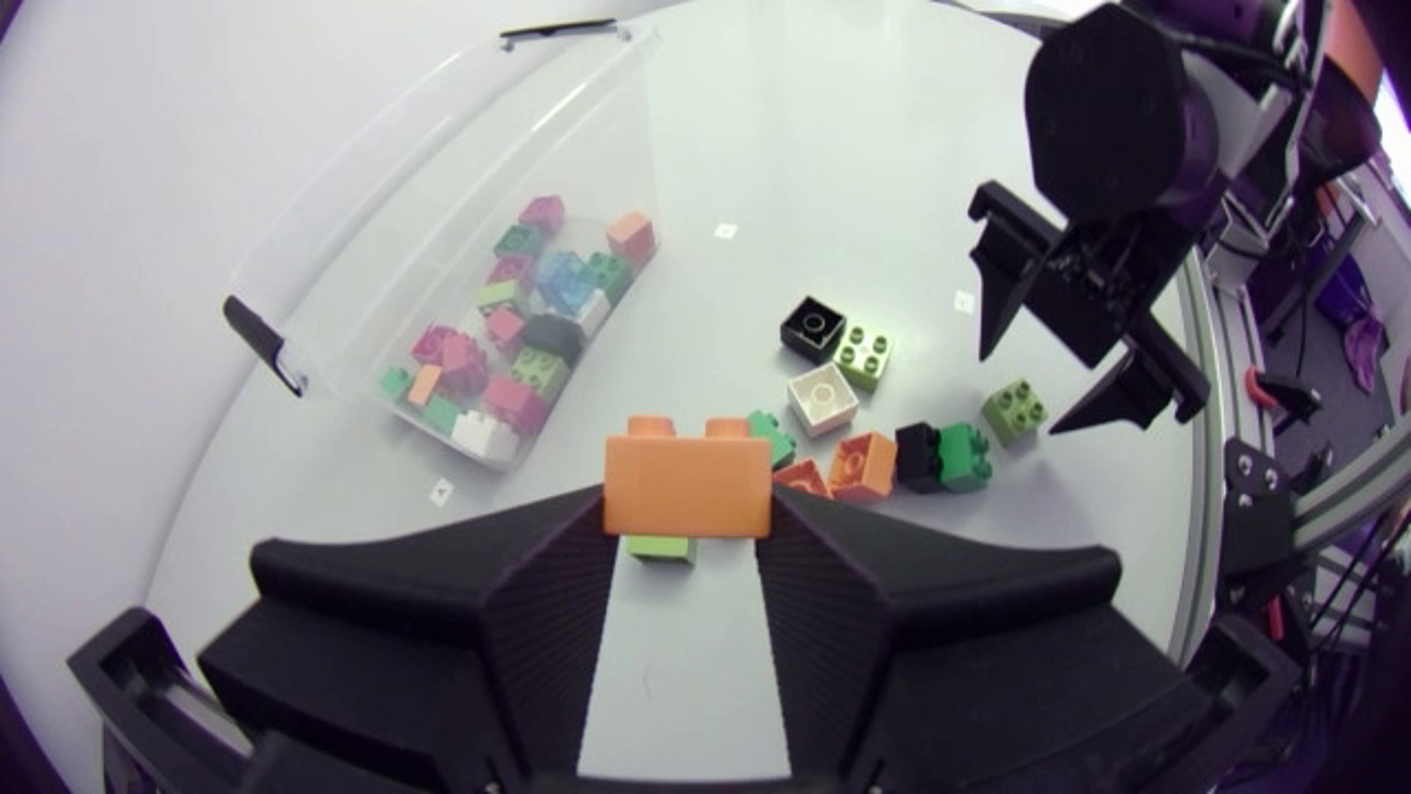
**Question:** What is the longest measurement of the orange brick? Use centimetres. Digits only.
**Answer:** 3.2

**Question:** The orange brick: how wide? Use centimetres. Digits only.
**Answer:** 2.0

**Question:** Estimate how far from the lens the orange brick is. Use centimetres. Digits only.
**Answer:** 9.3

